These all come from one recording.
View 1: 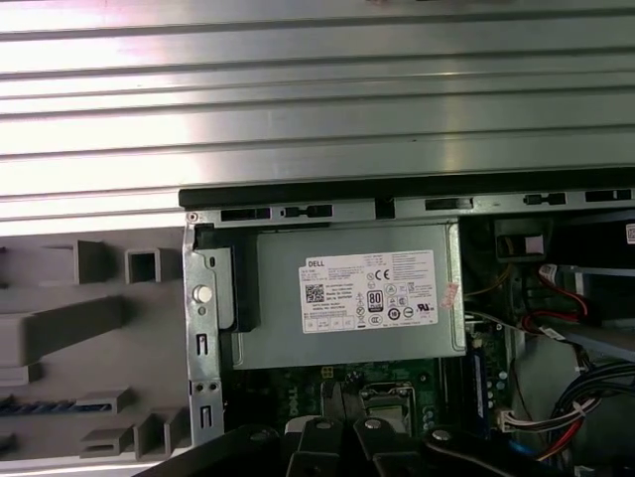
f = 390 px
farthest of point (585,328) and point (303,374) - Point (303,374).
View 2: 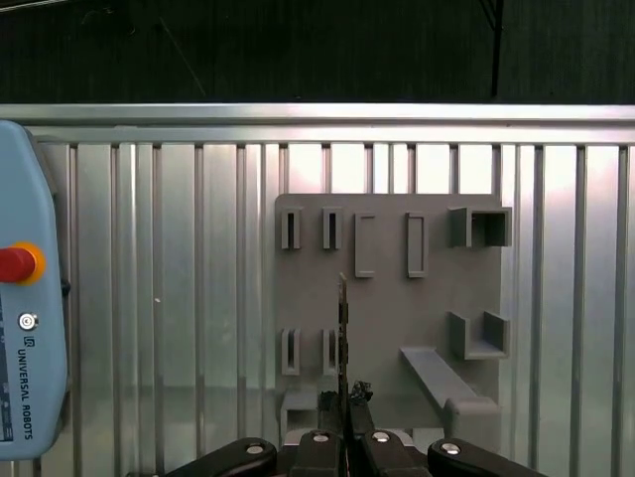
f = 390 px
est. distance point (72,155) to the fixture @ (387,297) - 32.3 cm.
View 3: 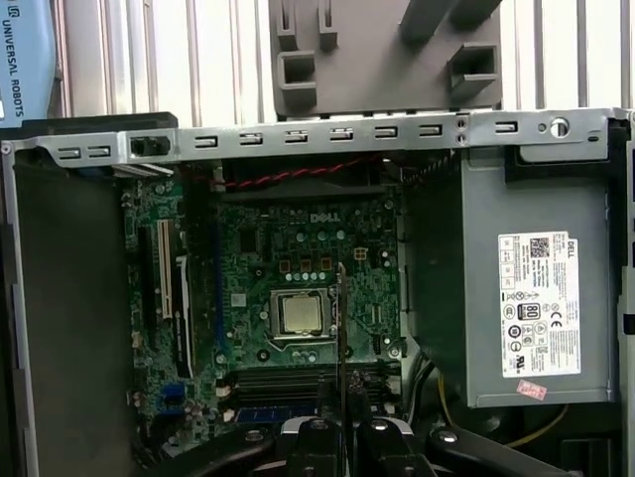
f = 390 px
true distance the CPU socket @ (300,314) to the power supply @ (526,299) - 19.1 cm.
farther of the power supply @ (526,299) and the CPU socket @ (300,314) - The CPU socket.
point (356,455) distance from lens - 11.5 cm.
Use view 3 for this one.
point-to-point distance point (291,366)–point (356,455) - 24.7 cm.
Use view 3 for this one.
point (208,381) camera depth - 35.6 cm.
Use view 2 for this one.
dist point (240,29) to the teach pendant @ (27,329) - 107.8 cm.
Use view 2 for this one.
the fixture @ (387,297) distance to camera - 36.0 cm.
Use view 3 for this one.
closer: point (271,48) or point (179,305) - Point (179,305).
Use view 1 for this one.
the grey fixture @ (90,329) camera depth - 31.7 cm.
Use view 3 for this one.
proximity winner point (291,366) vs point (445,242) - Point (445,242).
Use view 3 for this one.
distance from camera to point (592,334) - 20.9 cm.
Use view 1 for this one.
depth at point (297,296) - 22.2 cm.
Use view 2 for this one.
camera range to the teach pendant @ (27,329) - 33.3 cm.
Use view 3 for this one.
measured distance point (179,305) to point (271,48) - 24.1 cm.
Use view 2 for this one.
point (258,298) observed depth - 36.8 cm.
